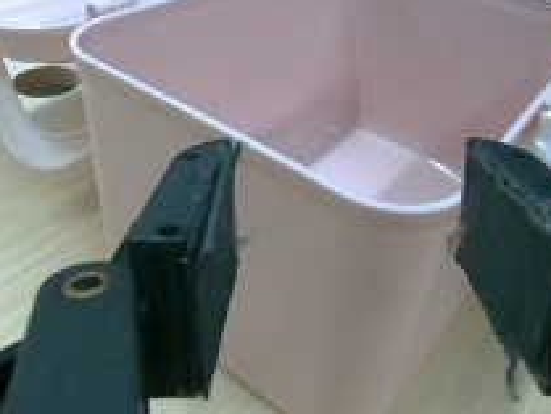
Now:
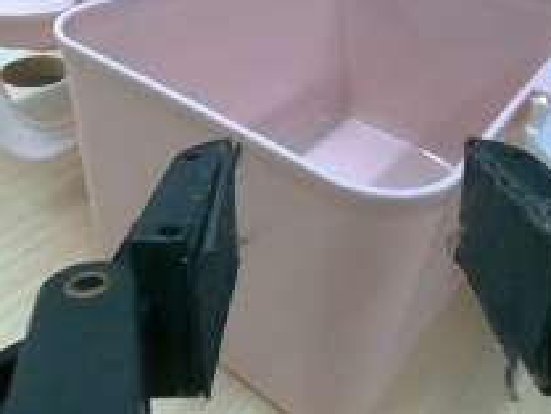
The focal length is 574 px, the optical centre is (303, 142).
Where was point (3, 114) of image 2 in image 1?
[17, 124]
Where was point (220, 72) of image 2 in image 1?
[230, 84]
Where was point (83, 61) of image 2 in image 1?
[96, 74]
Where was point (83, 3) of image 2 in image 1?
[97, 18]
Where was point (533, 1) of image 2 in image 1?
[542, 13]
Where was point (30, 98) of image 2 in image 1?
[42, 108]
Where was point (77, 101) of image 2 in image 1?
[90, 112]
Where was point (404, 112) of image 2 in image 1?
[412, 122]
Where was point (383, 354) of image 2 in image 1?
[394, 367]
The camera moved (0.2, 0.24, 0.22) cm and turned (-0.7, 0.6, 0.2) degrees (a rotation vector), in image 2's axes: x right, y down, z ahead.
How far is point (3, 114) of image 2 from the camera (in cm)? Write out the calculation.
In image 1: (17, 124)
Lens distortion: small
Corrected for the turn = (17, 124) rotated by (0.7, -0.6, -0.2) degrees = (9, 118)
Shift in x = 9 − 3 = 6 px, too small to triangulate
Estimated depth ≈ 27.9 cm
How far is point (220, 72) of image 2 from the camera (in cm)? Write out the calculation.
In image 1: (230, 84)
Lens distortion: small
Corrected for the turn = (230, 84) rotated by (0.7, -0.6, -0.2) degrees = (224, 77)
Shift in y = 77 − 72 = 5 px, too small to triangulate
Estimated depth ≈ 30.5 cm
